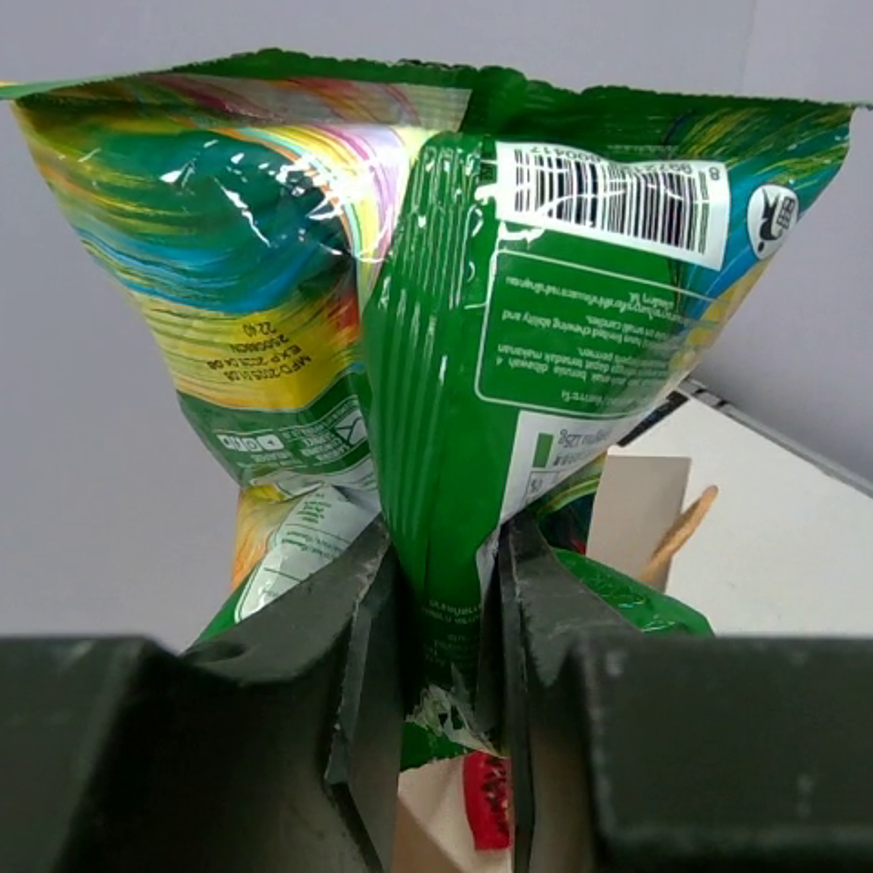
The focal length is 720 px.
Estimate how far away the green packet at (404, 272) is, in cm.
11.0
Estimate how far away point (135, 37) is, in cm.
32.3
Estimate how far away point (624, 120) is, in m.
0.114
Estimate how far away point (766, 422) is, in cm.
78.5
